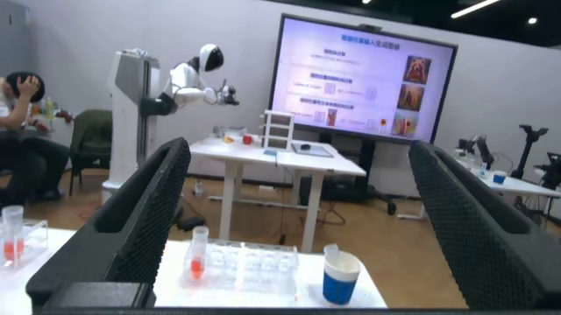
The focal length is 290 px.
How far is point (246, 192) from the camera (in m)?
3.380
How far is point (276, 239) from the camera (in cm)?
232.0
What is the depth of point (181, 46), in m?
3.255
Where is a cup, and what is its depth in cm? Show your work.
Position in the image: (342, 267)
Edges: (323, 276), (356, 279)
Span in pixels = √((356 - 323)² + (279 - 276)²) = 33 px
Actual span ≈ 6.6 cm
Distance = focal length × actual span / span in pixels = 290 × 6.6 / 33 = 58.0 cm
